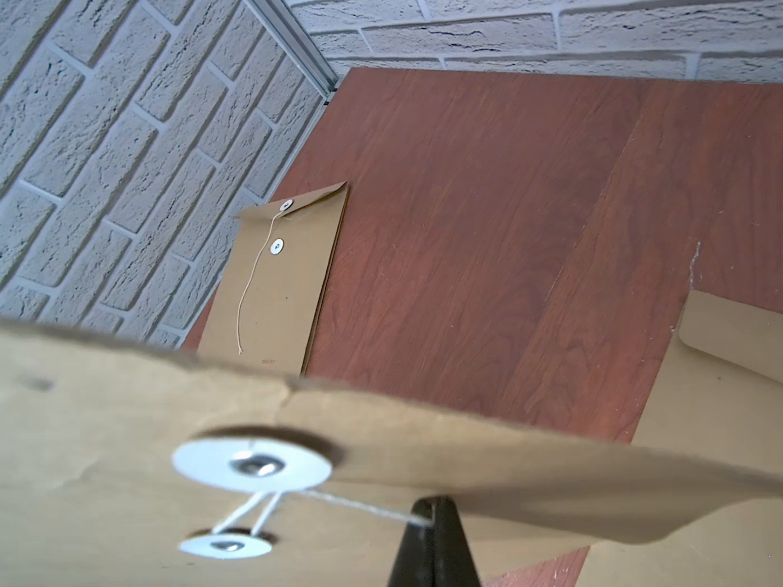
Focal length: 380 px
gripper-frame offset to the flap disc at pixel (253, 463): 3 cm to the left, 3 cm up, 1 cm back
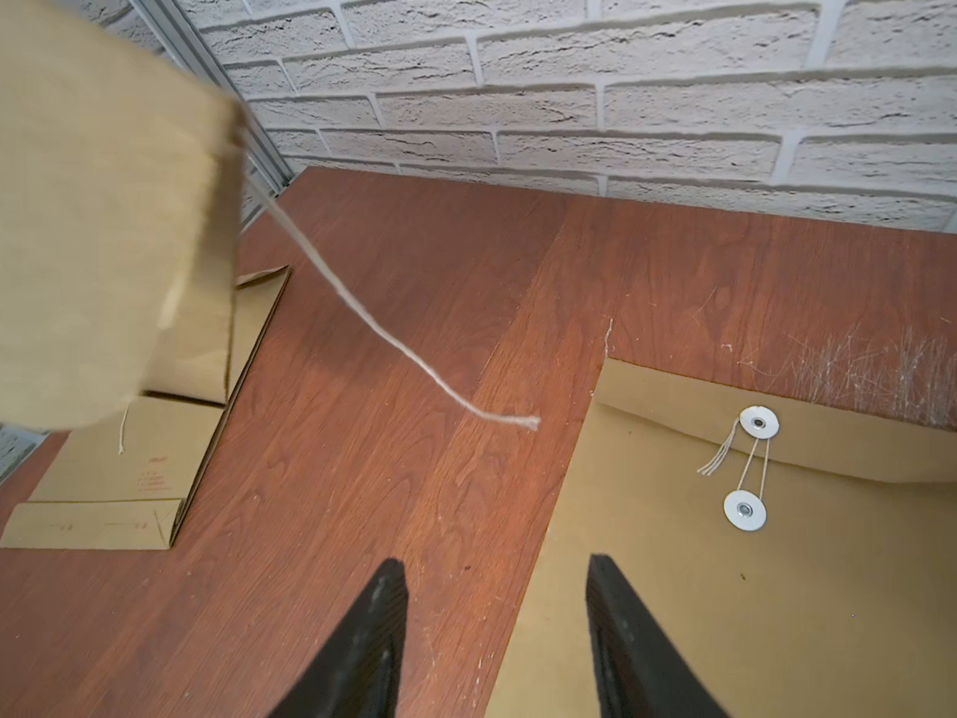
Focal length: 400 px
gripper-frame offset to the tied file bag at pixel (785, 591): 17 cm to the right, 13 cm down, 9 cm forward
